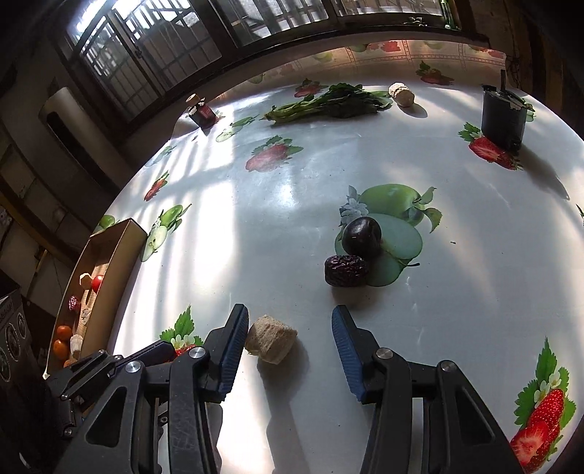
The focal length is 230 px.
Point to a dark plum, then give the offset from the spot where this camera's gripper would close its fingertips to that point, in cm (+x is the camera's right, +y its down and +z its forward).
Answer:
(361, 237), offset (4.2, -4.5, -0.3)

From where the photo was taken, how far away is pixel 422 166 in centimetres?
16.2

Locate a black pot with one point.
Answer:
(502, 117)

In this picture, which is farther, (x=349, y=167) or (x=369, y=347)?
(x=349, y=167)

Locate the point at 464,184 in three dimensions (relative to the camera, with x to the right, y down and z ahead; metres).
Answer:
(0.145, -0.055, 0.136)

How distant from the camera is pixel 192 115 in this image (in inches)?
18.43

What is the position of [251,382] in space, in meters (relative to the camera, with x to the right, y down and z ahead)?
(-0.023, 0.080, 0.119)

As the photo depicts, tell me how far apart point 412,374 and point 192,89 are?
1.54m

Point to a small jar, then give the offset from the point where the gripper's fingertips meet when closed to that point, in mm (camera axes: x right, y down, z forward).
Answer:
(203,111), offset (-221, -398, 336)

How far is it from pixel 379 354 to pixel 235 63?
1332mm

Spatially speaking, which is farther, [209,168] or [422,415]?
[209,168]

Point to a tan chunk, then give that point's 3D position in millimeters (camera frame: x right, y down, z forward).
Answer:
(272, 343), at (-8, 48, 110)

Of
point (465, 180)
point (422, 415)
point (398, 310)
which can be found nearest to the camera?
point (422, 415)

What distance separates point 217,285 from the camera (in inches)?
6.73

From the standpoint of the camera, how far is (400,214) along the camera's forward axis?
0.15 metres

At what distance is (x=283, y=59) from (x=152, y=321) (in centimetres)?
120.3

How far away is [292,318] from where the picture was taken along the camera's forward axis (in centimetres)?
13.4

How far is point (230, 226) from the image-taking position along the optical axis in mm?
205

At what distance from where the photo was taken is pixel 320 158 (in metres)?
0.22

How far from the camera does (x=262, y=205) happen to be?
0.669ft

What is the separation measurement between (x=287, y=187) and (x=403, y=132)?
145 millimetres

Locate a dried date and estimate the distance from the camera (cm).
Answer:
(345, 270), 12.3 cm
